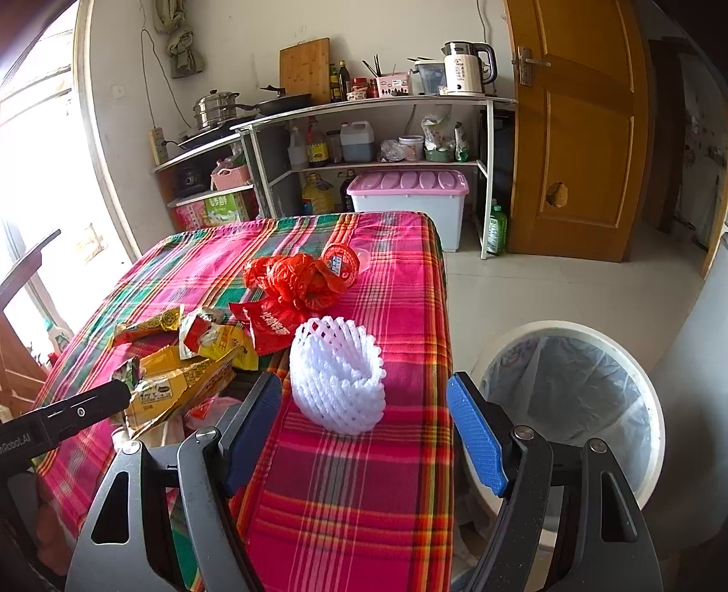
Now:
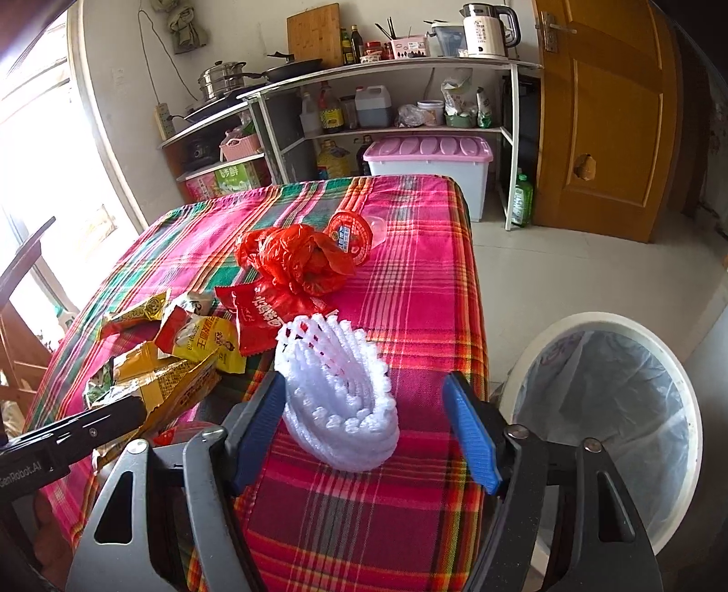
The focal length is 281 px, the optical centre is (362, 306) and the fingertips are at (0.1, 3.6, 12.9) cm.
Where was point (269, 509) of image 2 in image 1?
[283, 472]
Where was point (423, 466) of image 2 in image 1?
[404, 430]
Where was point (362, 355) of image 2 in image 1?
[362, 344]
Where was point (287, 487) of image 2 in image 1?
[297, 453]
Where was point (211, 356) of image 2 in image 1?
[228, 357]
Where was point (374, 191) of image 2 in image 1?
[359, 227]
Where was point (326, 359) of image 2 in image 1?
[334, 348]
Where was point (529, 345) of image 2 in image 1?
[487, 347]
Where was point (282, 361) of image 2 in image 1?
[297, 352]
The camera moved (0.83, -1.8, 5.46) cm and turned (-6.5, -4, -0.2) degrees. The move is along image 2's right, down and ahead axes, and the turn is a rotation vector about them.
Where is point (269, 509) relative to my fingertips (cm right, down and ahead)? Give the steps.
Match in image 1: (283, 472)
Lens distortion: too large to triangulate
Depth by eye ≈ 11.3 cm
Right of the camera ≈ -4.9 cm
Down from the camera ≈ 10.7 cm
From the fingertips = (right, down, depth) − fingertips = (-4.9, 10.7, 11.3) − (0.1, 3.6, 12.9) = (-5.0, 7.1, -1.6) cm
Between the fingers? no
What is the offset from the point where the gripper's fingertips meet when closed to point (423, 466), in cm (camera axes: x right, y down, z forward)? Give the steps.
Match in image 1: (404, 430)
Lens distortion: too large to triangulate
Depth by eye ≈ 12.2 cm
Right of the camera ≈ 3.1 cm
Down from the camera ≈ 8.0 cm
From the fingertips = (right, down, depth) − fingertips = (3.1, 8.0, 12.2) − (0.1, 3.6, 12.9) = (3.0, 4.4, -0.7) cm
Between the fingers? no
